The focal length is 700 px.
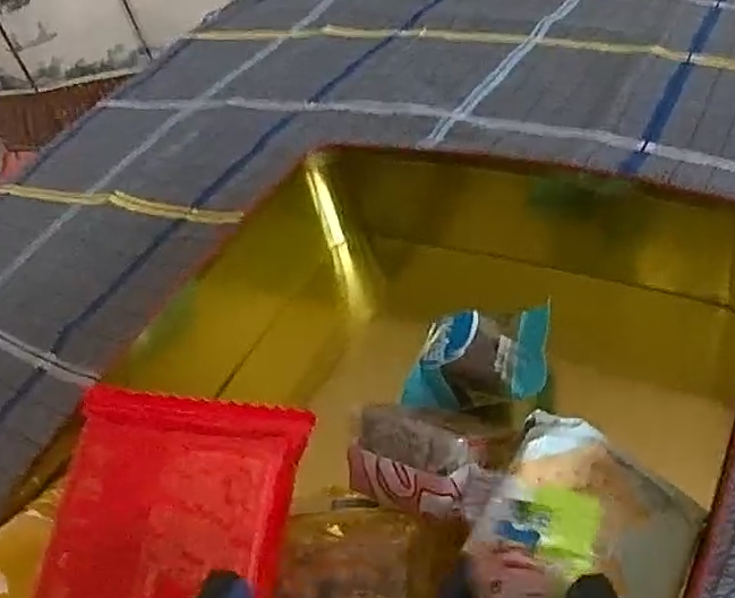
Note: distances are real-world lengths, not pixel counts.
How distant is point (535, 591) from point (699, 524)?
0.059m

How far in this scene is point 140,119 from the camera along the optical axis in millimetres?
485

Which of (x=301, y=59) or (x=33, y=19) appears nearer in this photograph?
(x=301, y=59)

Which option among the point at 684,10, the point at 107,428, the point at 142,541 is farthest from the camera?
the point at 684,10

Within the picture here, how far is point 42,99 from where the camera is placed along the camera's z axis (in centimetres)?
181.4

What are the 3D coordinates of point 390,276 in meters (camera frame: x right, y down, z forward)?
(0.009, -0.009, 0.282)

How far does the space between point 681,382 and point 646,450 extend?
1.18 inches

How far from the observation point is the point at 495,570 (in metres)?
0.133

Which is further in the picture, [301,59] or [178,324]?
[301,59]

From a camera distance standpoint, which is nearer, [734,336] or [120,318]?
[734,336]

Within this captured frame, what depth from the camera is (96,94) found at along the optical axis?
1691 millimetres

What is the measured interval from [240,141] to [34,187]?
0.171 m

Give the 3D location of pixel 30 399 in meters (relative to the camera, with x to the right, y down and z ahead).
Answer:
(-0.154, 0.041, 0.289)

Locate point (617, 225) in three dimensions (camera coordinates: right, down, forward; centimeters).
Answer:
(8.5, -2.7, 22.7)

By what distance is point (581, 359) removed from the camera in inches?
8.98

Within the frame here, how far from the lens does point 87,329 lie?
1.029ft

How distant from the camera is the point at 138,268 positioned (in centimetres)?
33.8

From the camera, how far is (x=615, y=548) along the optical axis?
0.148 metres

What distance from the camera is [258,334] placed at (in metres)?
0.268

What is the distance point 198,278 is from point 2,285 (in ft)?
0.683

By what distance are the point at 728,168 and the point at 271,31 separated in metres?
0.393

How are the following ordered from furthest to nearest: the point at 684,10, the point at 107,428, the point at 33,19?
the point at 33,19
the point at 684,10
the point at 107,428

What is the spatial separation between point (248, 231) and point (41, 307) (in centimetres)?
15.7
